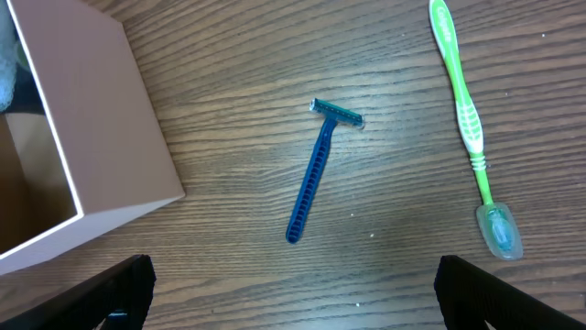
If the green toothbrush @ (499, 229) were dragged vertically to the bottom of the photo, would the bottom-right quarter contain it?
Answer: Yes.
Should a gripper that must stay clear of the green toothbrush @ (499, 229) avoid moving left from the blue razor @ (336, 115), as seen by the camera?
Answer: No.
